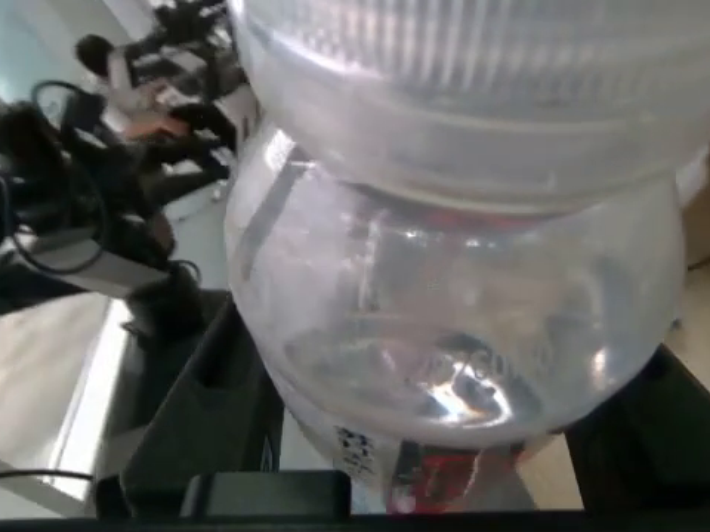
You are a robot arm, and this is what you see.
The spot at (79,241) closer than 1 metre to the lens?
yep
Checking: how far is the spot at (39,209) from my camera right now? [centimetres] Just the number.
65
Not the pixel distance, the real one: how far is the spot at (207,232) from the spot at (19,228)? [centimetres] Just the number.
211
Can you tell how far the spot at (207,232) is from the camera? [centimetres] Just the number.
273
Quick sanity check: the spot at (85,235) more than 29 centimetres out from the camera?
yep
